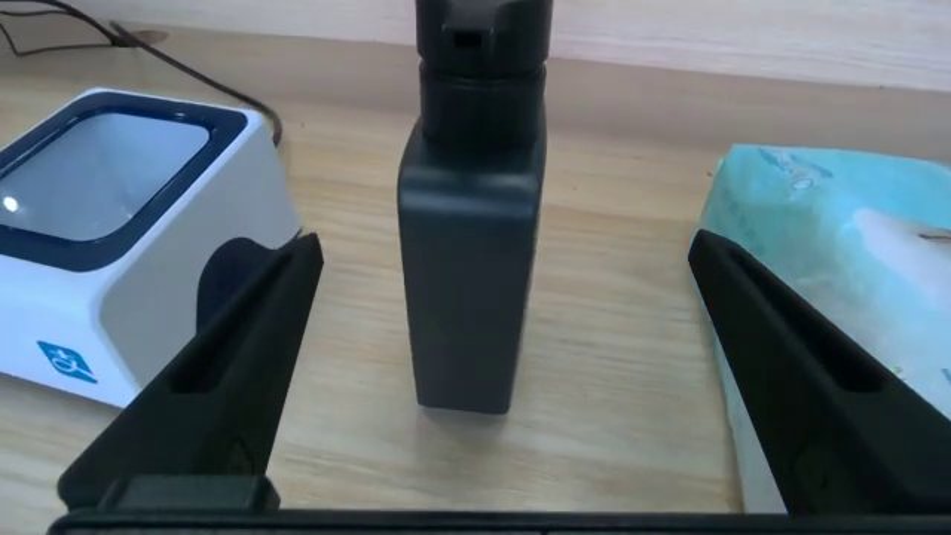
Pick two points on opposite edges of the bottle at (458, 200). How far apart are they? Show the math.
Actual span ≈ 3.1 cm
Opposite edges: (397, 194), (538, 209)
Apparent span = √((538 - 397)² + (209 - 194)²) = 142 px
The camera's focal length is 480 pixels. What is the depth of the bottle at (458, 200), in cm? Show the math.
Distance = focal length · actual span / apparent span = 480 · 3.1 / 142 = 10.5 cm
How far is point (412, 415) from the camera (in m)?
0.179
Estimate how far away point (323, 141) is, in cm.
31.6
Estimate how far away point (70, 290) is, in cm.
14.3
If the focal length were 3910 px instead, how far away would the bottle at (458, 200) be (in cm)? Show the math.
Distance = focal length · actual span / apparent span = 3910 · 3.1 / 142 = 85.4 cm
